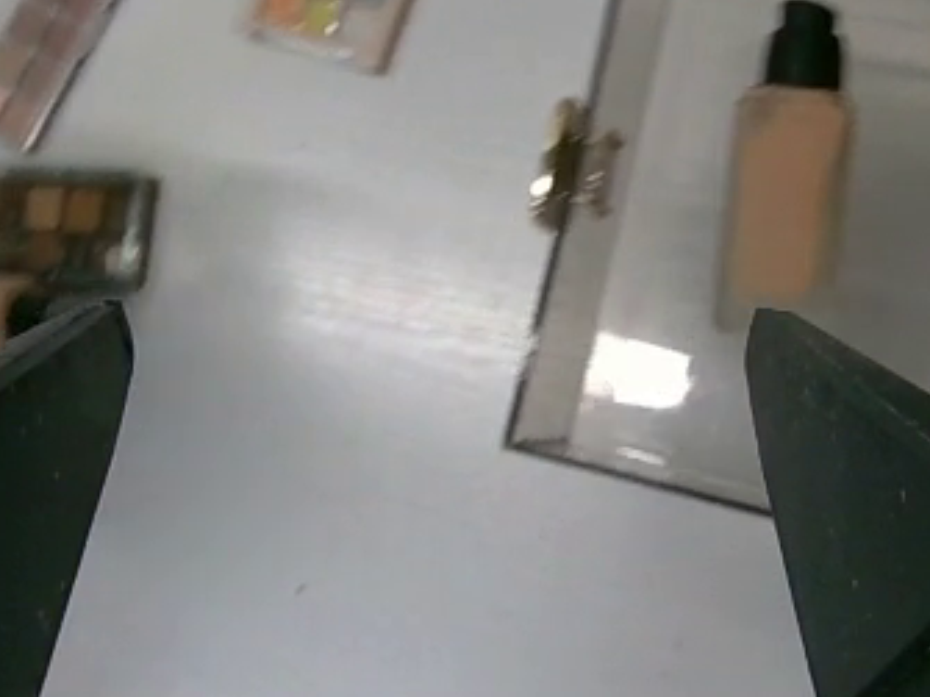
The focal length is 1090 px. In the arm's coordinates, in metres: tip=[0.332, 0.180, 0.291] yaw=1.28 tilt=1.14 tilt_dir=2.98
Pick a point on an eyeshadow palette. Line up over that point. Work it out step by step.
Eyeshadow palette: at (9, 90)
Going straight down, the gripper lands at: (665, 424)
Gap right in the image ≈ -0.294 m
Gap up in the image ≈ 0.155 m
Image right, in the arm's axes = (cos(yaw), sin(yaw)) = (cos(1.28), sin(1.28)) = (0.287, 0.958)
Image up, in the arm's axes = (-sin(yaw), cos(yaw)) = (-0.958, 0.287)
Move = gap right * image right + gap up * image up = -0.294 * (0.287, 0.958) + 0.155 * (-0.958, 0.287) = (-0.233, -0.237) m
New position = tip + move = (0.332, 0.180) + (-0.233, -0.237) = (0.099, -0.057) m
Length of the move = sqrt((-0.233)^2 + (-0.237)^2) = 0.332 m
Already lined up (within 0.02 m)? 0.332 >= 0.02, so no
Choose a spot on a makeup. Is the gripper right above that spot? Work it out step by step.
Makeup: at (56, 229)
Going straight down, the gripper lands at: (665, 424)
Gap right in the image ≈ -0.262 m
Gap up in the image ≈ 0.087 m
Image right, in the arm's axes = (cos(yaw), sin(yaw)) = (cos(1.28), sin(1.28)) = (0.287, 0.958)
Image up, in the arm's axes = (-sin(yaw), cos(yaw)) = (-0.958, 0.287)
Move = gap right * image right + gap up * image up = -0.262 * (0.287, 0.958) + 0.087 * (-0.958, 0.287) = (-0.159, -0.226) m
New position = tip + move = (0.332, 0.180) + (-0.159, -0.226) = (0.173, -0.046) m
Length of the move = sqrt((-0.159)^2 + (-0.226)^2) = 0.276 m
Lined up (within 0.02 m)? 0.276 >= 0.02, so no
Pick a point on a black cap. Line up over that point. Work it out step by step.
Black cap: at (803, 56)
Going straight down, the gripper lands at: (665, 424)
Gap right in the image ≈ 0.056 m
Gap up in the image ≈ 0.097 m
Image right, in the arm's axes = (cos(yaw), sin(yaw)) = (cos(1.28), sin(1.28)) = (0.287, 0.958)
Image up, in the arm's axes = (-sin(yaw), cos(yaw)) = (-0.958, 0.287)
Move = gap right * image right + gap up * image up = 0.056 * (0.287, 0.958) + 0.097 * (-0.958, 0.287) = (-0.077, 0.081) m
New position = tip + move = (0.332, 0.180) + (-0.077, 0.081) = (0.255, 0.261) m
Length of the move = sqrt((-0.077)^2 + 0.081^2) = 0.112 m
Already lined up (within 0.02 m)? 0.112 >= 0.02, so no
